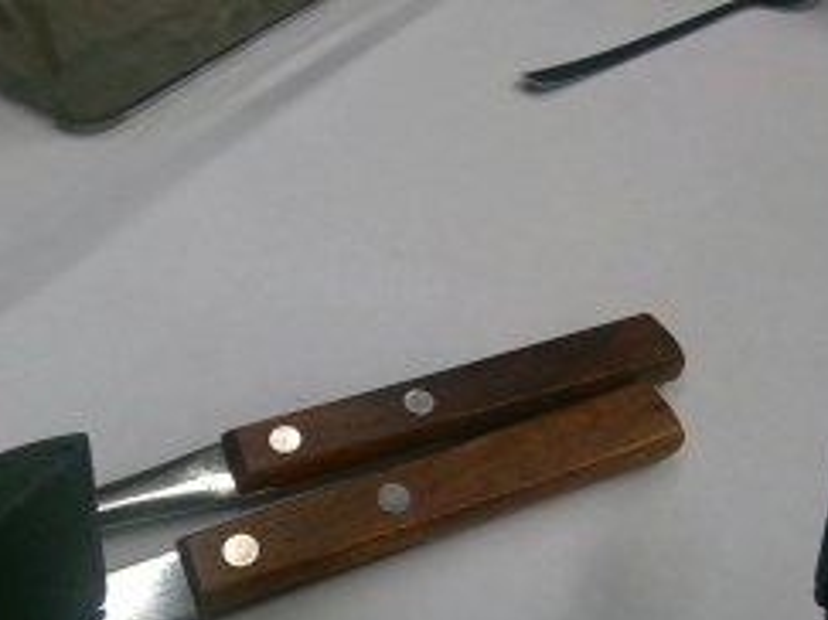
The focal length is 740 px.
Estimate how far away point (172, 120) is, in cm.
20.8
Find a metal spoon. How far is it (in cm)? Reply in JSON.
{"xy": [543, 80], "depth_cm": 23.9}
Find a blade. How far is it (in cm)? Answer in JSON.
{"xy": [148, 608], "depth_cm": 12.1}
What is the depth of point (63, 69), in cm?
18.6
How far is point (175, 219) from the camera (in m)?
0.185
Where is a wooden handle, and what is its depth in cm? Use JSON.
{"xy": [383, 512], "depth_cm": 13.0}
